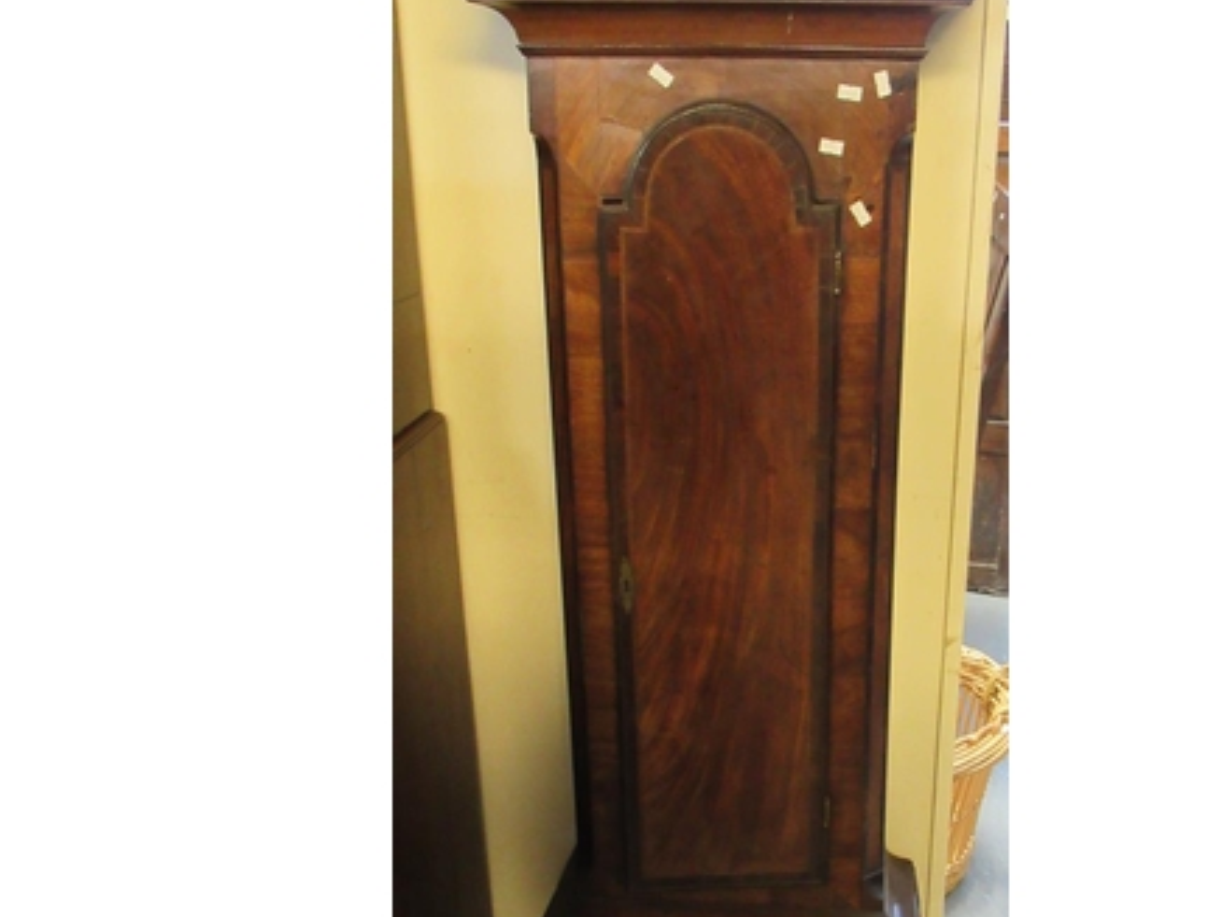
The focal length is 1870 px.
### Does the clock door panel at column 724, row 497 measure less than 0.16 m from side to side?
No

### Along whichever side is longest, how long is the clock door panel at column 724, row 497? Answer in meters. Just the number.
0.98

